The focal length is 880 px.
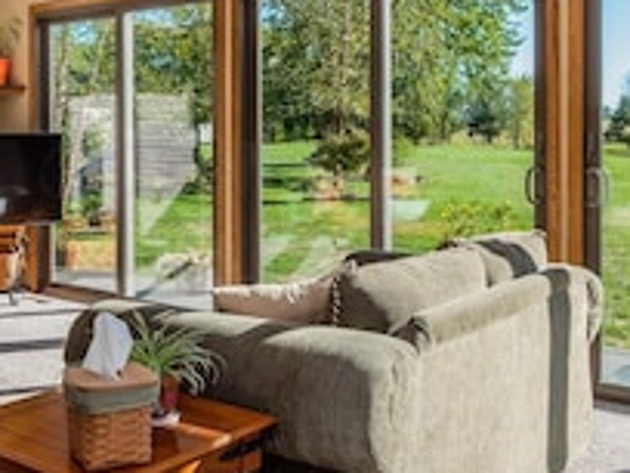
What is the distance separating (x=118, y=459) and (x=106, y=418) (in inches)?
3.7

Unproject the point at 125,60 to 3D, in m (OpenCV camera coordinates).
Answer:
(-1.33, -1.23, 5.97)

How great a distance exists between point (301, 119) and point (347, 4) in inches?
27.8

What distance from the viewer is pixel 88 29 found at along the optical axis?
616cm

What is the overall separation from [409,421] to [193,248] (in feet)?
12.2

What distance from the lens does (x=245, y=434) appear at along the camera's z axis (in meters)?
2.07

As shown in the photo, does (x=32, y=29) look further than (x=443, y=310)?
Yes

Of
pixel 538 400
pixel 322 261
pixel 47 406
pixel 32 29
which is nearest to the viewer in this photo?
pixel 47 406

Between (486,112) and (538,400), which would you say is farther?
(486,112)

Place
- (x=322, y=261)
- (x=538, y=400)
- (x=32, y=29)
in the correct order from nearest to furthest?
1. (x=538, y=400)
2. (x=322, y=261)
3. (x=32, y=29)

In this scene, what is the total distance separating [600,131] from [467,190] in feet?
2.35

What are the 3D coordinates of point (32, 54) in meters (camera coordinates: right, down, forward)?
(-2.13, -1.37, 6.39)

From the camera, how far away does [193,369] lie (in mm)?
2315

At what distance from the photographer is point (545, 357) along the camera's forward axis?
3.01m

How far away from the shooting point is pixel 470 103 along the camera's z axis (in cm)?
450

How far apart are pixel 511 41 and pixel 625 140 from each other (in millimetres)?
721

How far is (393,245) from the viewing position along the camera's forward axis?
4803mm

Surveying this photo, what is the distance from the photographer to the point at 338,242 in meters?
5.05

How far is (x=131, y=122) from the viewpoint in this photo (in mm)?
6022

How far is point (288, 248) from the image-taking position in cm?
527

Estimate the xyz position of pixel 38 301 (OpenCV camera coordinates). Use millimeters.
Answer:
(-2001, 461, 6242)

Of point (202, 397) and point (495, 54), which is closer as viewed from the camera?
point (202, 397)

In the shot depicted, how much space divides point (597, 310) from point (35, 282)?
172 inches
